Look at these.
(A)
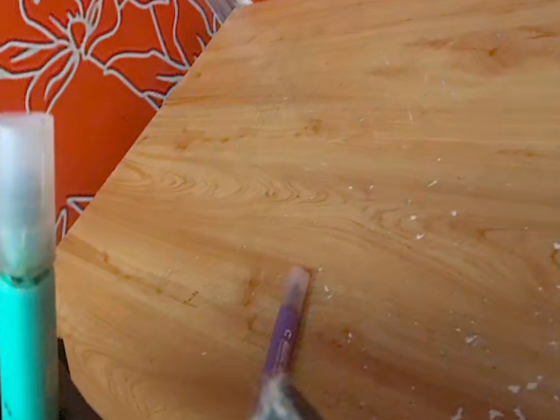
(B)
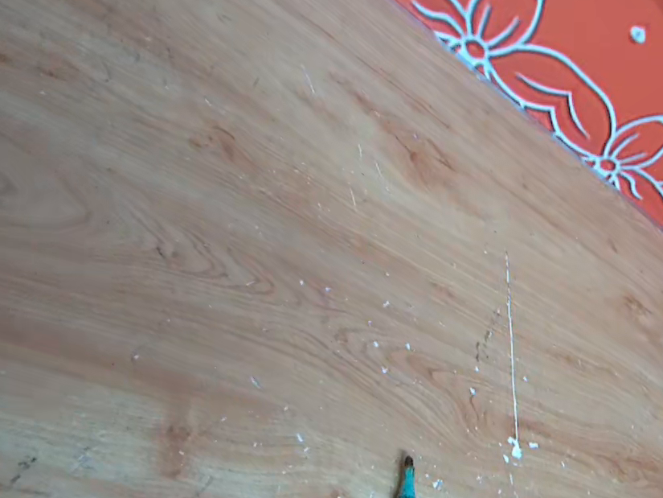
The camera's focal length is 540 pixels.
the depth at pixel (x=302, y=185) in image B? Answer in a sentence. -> Pixel (x=302, y=185) in image B has a depth from the camera of 0.410 m.
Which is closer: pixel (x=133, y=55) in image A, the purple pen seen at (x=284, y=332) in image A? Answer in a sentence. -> Depth-wise, of pixel (x=133, y=55) in image A and the purple pen seen at (x=284, y=332) in image A, the nearer is the purple pen seen at (x=284, y=332) in image A.
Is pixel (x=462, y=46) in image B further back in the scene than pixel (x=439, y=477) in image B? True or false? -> True
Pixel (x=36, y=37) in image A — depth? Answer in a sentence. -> From the lens, pixel (x=36, y=37) in image A is about 0.668 m away.
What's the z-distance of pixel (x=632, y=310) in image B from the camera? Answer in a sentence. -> By my estimate, pixel (x=632, y=310) in image B is 0.555 m from the camera.
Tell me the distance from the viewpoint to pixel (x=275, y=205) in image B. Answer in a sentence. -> The camera's distance to pixel (x=275, y=205) in image B comes out to 0.393 m.
